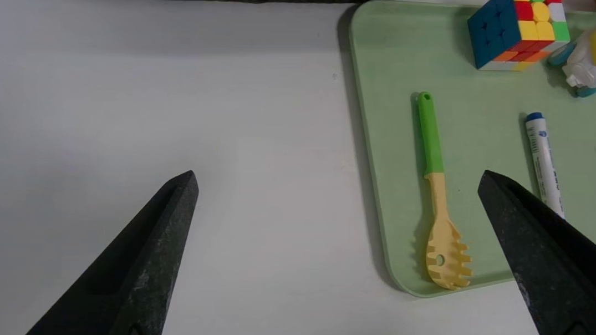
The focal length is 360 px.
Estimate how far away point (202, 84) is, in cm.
28.7
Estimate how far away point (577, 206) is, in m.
0.359
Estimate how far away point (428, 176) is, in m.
0.312
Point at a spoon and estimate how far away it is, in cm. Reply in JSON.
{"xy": [437, 194], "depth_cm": 30.6}
